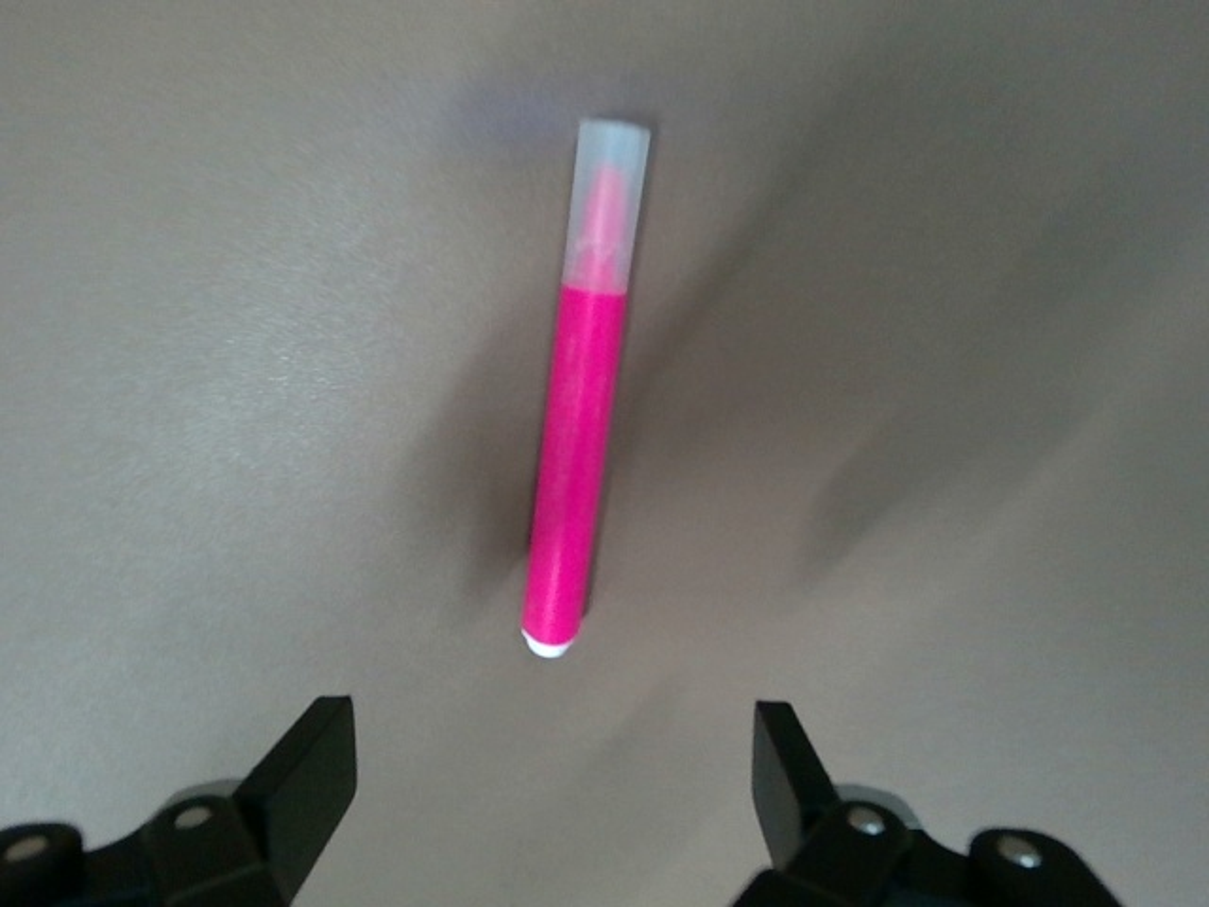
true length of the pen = 5 inches.
